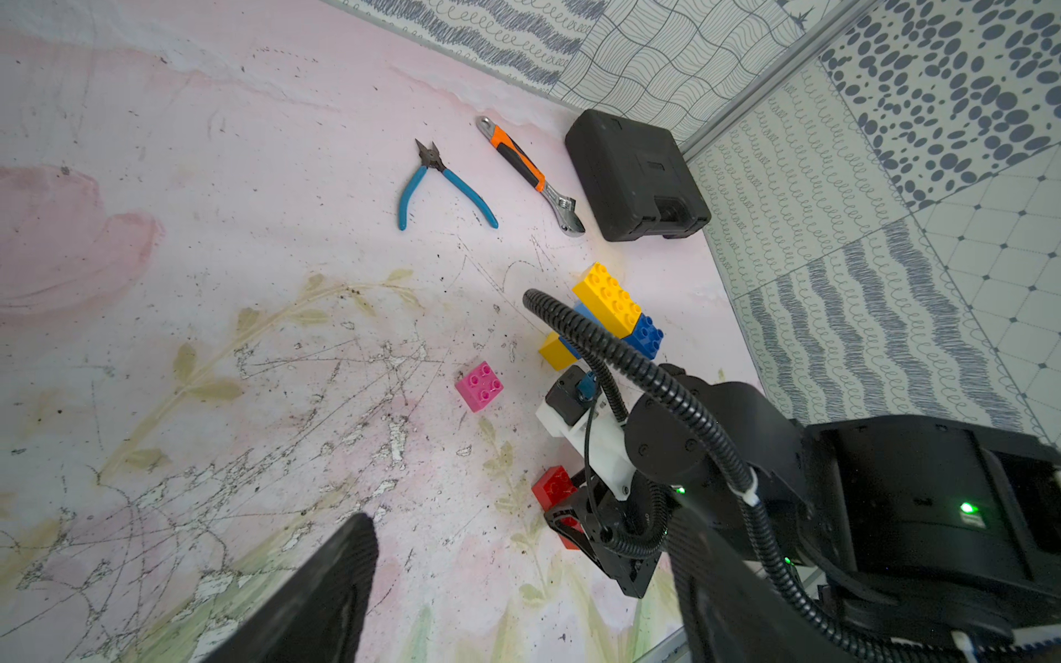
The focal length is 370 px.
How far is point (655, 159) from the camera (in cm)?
60.6
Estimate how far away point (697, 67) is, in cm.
67.0
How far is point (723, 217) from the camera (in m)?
0.814
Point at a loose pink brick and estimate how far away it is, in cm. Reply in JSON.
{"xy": [479, 385], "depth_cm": 34.5}
